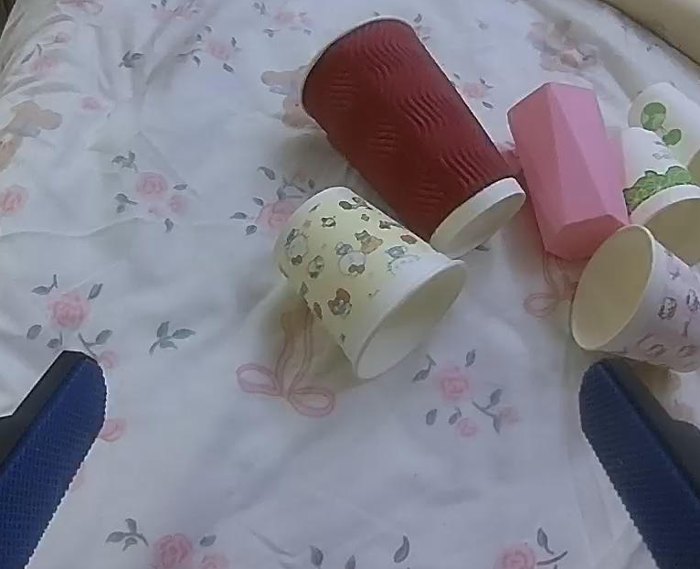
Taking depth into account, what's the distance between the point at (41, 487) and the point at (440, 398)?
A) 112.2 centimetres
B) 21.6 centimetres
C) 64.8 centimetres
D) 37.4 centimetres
B
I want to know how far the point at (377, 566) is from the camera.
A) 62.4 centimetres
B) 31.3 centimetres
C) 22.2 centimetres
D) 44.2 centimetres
C
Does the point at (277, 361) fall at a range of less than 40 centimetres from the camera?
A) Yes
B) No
A
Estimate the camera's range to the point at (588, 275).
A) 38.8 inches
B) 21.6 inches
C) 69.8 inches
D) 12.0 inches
D
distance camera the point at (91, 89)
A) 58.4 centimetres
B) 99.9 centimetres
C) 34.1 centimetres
C
